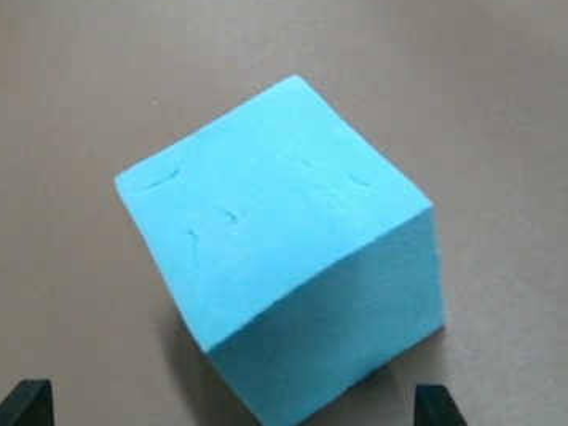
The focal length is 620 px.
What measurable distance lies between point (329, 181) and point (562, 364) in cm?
8.5

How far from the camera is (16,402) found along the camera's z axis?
13.8 cm

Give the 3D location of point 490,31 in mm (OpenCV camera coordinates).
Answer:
(88, -77, 257)

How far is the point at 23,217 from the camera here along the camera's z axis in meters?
0.256

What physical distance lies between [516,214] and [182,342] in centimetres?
11.7

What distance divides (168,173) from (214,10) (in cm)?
17.7

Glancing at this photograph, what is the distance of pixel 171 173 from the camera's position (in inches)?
6.48

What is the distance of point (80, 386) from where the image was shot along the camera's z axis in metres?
0.204

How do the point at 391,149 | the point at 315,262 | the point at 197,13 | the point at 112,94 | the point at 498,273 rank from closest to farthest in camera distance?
the point at 315,262 → the point at 498,273 → the point at 391,149 → the point at 112,94 → the point at 197,13

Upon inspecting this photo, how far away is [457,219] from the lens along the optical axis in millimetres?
208

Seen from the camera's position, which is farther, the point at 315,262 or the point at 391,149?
the point at 391,149

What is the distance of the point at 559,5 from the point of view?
0.257 m

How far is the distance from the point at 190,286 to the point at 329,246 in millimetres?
33

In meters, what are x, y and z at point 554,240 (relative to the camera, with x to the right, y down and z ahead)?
(0.085, 0.008, 0.195)

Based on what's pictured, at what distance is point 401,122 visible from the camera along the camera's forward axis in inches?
9.41

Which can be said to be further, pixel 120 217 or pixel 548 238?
pixel 120 217

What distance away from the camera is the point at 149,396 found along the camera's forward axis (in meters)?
0.196

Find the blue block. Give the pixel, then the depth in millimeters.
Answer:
(284, 243), 143 millimeters
